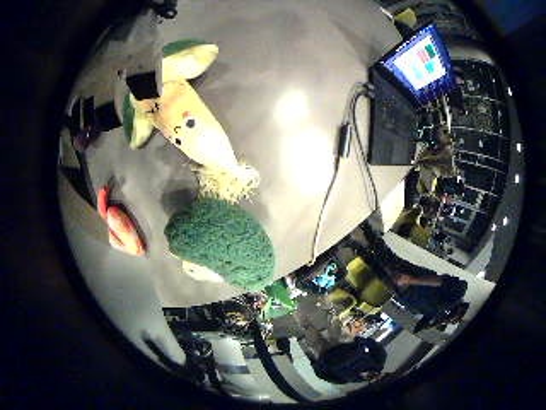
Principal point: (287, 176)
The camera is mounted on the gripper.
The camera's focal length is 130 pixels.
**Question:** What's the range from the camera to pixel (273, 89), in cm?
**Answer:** 17.6 centimetres

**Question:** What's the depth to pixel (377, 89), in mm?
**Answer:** 242 millimetres

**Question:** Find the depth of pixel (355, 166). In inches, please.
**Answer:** 10.7 inches

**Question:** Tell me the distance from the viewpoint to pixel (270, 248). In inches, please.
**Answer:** 5.6 inches

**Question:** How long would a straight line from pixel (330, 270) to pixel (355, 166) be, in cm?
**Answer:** 129.6 centimetres

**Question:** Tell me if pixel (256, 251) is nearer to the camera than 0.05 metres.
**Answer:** no

